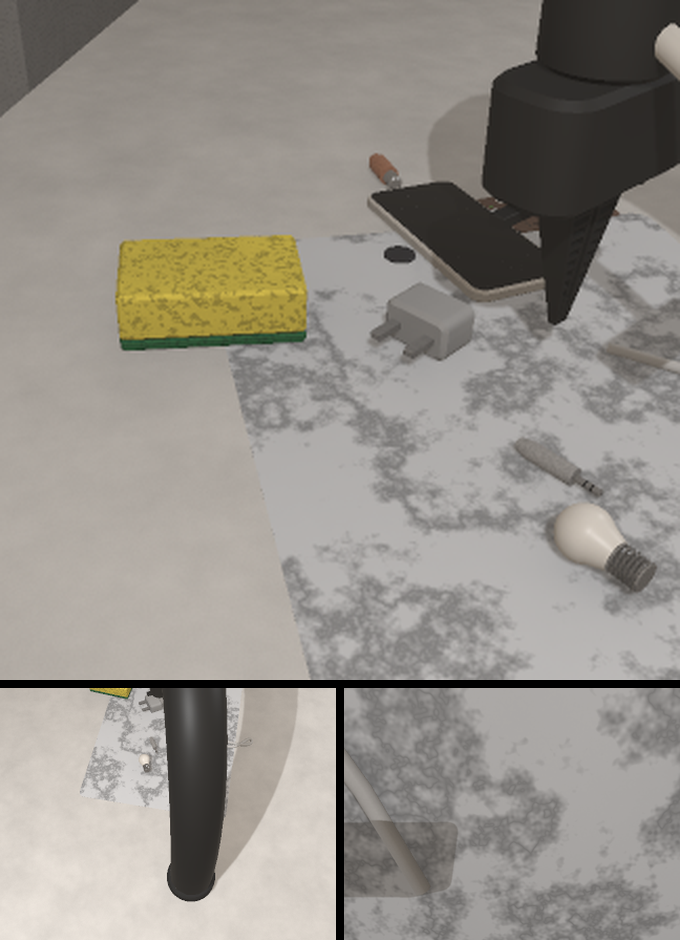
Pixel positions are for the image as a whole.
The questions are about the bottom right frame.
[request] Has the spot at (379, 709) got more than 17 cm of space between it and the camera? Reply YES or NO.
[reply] NO.
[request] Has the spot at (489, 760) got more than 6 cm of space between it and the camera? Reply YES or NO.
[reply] YES.
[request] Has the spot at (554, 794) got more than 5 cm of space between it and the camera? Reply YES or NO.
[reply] YES.
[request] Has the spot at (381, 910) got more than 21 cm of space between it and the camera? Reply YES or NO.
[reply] NO.
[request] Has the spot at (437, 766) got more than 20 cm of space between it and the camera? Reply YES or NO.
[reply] NO.
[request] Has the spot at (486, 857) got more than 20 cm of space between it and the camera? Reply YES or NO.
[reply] NO.
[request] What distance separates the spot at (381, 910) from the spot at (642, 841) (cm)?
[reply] Roughly 10.8 cm.
